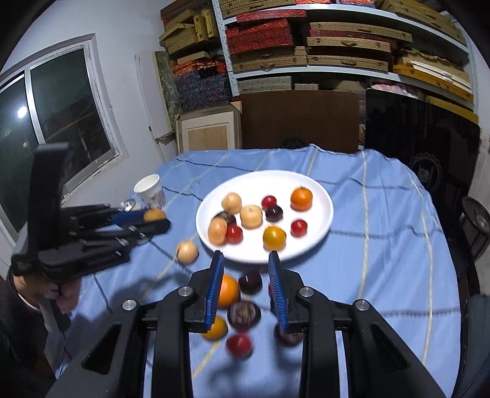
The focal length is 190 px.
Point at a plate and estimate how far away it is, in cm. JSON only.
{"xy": [317, 220], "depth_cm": 32.3}
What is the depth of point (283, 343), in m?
0.18
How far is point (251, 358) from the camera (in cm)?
17.7
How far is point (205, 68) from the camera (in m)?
1.29
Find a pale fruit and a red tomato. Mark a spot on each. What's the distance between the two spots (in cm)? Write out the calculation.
Pale fruit: pixel (187, 252), depth ≈ 29.9 cm
Red tomato: pixel (239, 344), depth ≈ 17.4 cm
Offset in the image plane ≈ 12.2 cm
Depth offset = 29.9 − 17.4 = 12.5 cm
Straight-line distance = √(offset in the image plane² + depth offset²) = √(12.2² + 12.5²) = 17.5 cm
